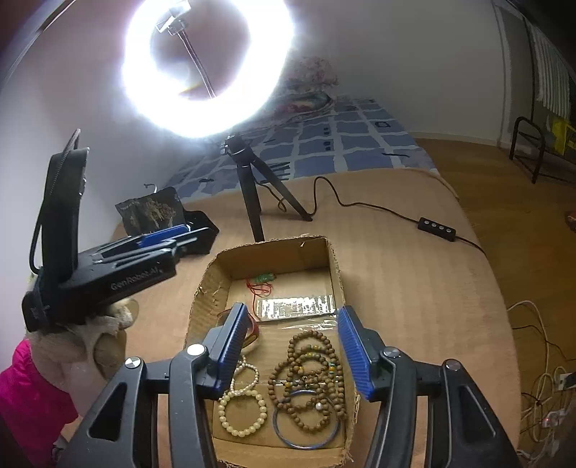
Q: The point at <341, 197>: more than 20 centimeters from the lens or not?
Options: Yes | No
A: Yes
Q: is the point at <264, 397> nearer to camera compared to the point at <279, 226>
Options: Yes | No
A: Yes
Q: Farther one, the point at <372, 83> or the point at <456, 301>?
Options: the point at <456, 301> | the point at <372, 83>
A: the point at <372, 83>
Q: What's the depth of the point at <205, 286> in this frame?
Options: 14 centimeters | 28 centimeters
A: 28 centimeters
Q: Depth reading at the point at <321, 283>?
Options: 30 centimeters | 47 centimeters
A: 30 centimeters
